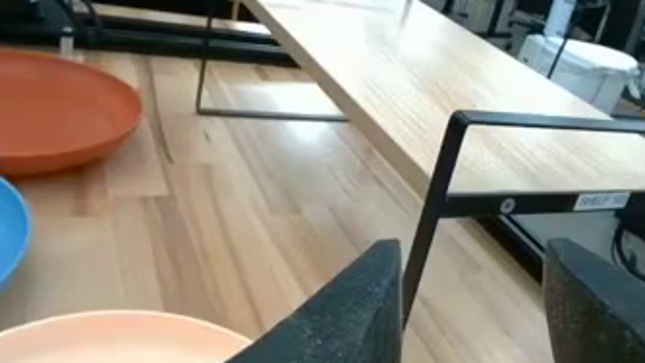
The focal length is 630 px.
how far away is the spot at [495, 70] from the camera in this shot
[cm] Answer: I'd say 43.1 cm.
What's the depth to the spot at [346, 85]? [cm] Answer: 33.6 cm or so.
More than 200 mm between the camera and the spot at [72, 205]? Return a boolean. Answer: True
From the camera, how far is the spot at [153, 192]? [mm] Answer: It's roughly 485 mm from the lens.
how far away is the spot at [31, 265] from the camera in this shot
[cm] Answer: That's 39.0 cm.
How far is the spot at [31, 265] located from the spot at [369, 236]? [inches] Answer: roughly 8.8 in
